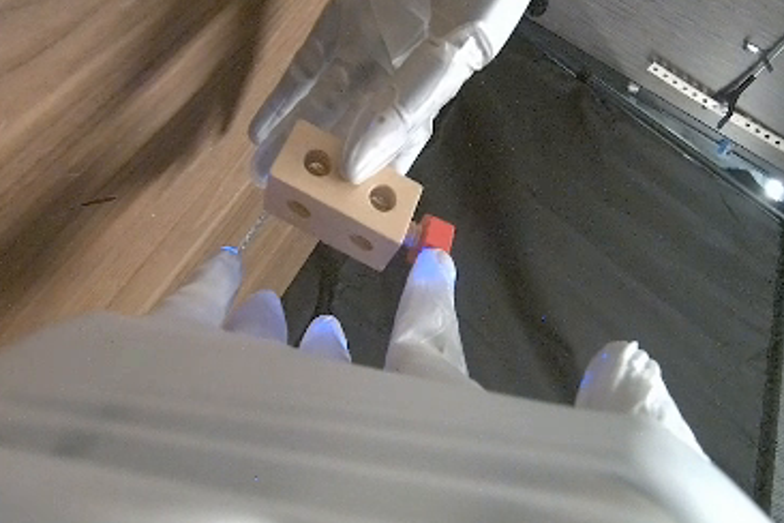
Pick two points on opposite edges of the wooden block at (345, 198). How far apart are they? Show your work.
Real span ≈ 6.2 cm
Edges: (274, 161), (406, 231)
Span in pixels = sqrt((406 - 274)^2 + (231 - 161)^2) = 149 px
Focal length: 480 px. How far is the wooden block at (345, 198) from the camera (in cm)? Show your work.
Depth = focal length * real span / span in pixels = 480 * 6.2 / 149 = 20.0 cm
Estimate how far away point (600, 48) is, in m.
2.074
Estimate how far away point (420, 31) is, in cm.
21.9
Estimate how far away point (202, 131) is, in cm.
28.4
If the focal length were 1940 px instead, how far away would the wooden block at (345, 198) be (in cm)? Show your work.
Depth = focal length * real span / span in pixels = 1940 * 6.2 / 149 = 80.7 cm
